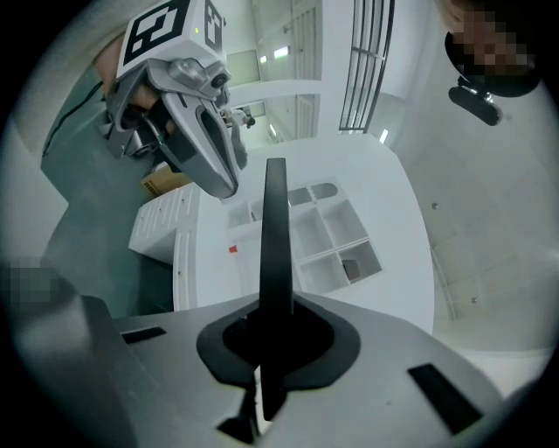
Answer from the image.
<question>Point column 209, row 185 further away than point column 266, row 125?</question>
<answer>no</answer>
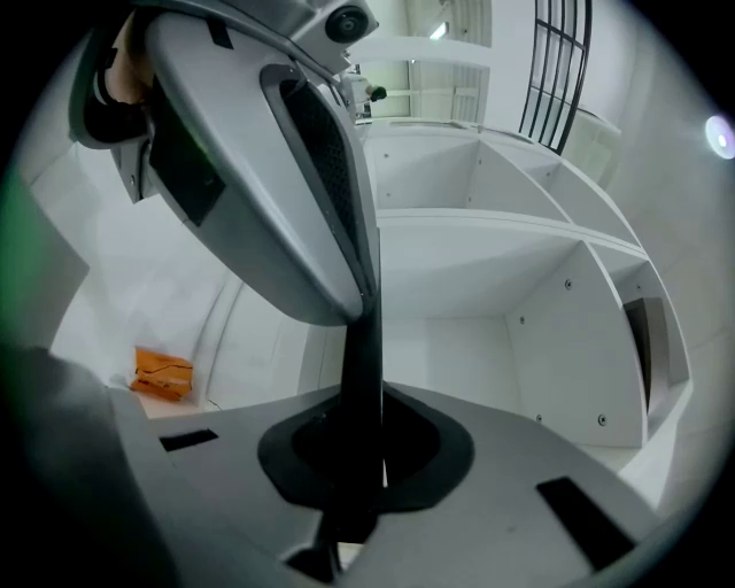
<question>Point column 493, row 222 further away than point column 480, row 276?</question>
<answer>no</answer>
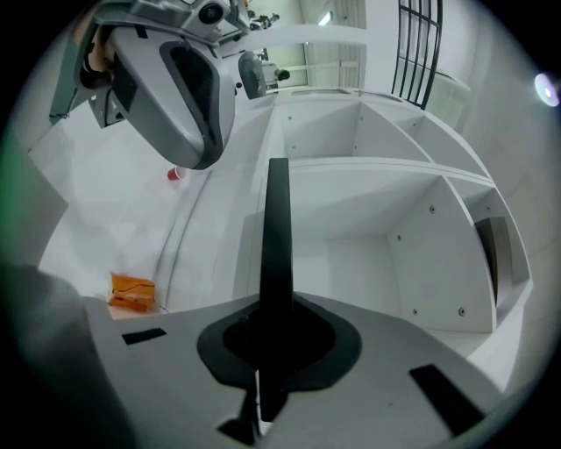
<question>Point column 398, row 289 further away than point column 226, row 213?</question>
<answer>no</answer>
